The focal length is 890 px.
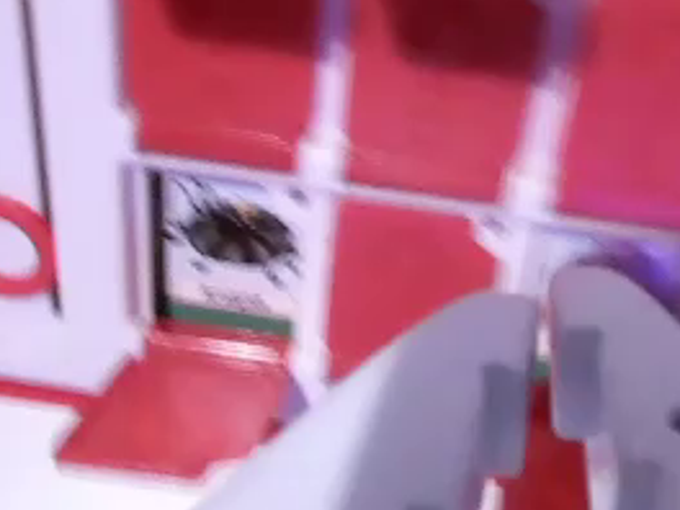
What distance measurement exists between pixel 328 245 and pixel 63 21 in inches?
2.01

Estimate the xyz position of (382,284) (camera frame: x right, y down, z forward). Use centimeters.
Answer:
(0.7, 0.5, 14.6)

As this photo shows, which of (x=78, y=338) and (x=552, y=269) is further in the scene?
(x=78, y=338)

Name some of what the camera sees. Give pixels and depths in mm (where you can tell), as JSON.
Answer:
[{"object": "red ring", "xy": [1, 245]}, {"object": "blurred purple card", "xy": [650, 261], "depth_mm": 134}]

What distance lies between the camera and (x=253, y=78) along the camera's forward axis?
0.429ft

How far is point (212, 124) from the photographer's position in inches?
5.35

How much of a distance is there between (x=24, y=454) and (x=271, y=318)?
0.191 ft

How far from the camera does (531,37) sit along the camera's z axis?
11.9 centimetres

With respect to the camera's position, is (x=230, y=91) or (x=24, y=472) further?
(x=24, y=472)

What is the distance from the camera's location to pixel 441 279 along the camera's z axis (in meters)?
0.14

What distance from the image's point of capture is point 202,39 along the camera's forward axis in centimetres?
12.9

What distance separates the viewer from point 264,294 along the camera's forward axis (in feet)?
0.52

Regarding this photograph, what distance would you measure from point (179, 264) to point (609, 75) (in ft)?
0.27

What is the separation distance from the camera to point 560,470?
143 millimetres

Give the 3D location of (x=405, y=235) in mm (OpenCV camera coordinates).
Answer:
(10, -3, 140)

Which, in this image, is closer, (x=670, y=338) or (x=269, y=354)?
(x=670, y=338)

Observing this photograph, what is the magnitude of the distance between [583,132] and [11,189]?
92 mm

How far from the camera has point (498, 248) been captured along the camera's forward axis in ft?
0.45
